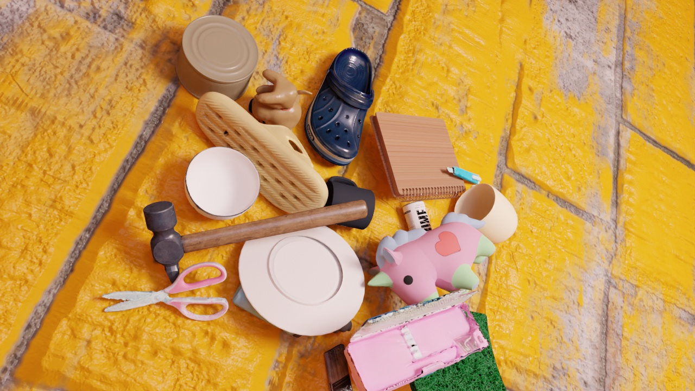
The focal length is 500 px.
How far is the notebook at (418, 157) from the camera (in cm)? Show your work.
Edge pixels: (370, 116), (464, 191)
Actual size ≈ 22.9 cm
Size in pixels = √((464 − 370)² + (191 − 116)²) = 120 px
Distance = focal length × actual size ÷ size in pixels = 500 × 22.9 ÷ 120 = 95.4 cm
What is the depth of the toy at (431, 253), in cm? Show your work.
Edge pixels: (367, 285), (492, 242)
Actual size ≈ 22.4 cm
Size in pixels = √((492 − 367)² + (285 − 242)²) = 132 px
Distance = focal length × actual size ÷ size in pixels = 500 × 22.4 ÷ 132 = 84.8 cm
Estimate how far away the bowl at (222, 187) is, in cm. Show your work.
Edge pixels: (184, 183), (259, 183)
Actual size ≈ 11.8 cm
Size in pixels = 259 − 184 = 75 px
Distance = focal length × actual size ÷ size in pixels = 500 × 11.8 ÷ 75 = 78.7 cm
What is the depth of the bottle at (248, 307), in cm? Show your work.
Edge pixels: (237, 287), (297, 337)
Actual size ≈ 12.0 cm
Size in pixels = √((297 − 237)² + (337 − 287)²) = 78 px
Distance = focal length × actual size ÷ size in pixels = 500 × 12.0 ÷ 78 = 76.9 cm
